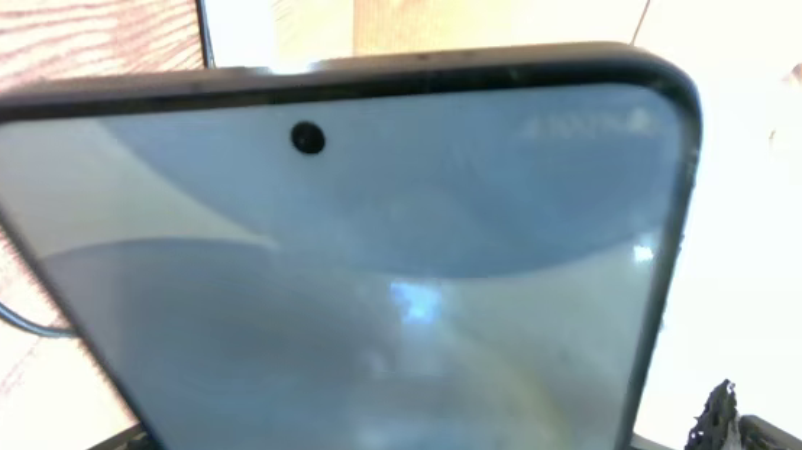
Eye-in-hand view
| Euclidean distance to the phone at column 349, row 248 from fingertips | 5.5 centimeters |
